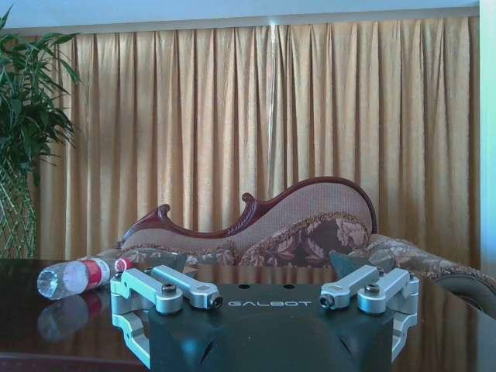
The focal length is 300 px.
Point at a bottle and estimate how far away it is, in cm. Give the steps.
Location: (63, 279)
Endpoints: (73, 261), (81, 292)
Span in the image = √((81 − 73)² + (292 − 261)²) = 32 px
Actual span ≈ 6.0 cm
Depth = focal length × actual span ÷ span in the image = 300 × 6.0 ÷ 32 = 56.2 cm
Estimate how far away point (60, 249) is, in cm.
265.4
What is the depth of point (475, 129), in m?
2.358
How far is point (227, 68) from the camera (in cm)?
253.8
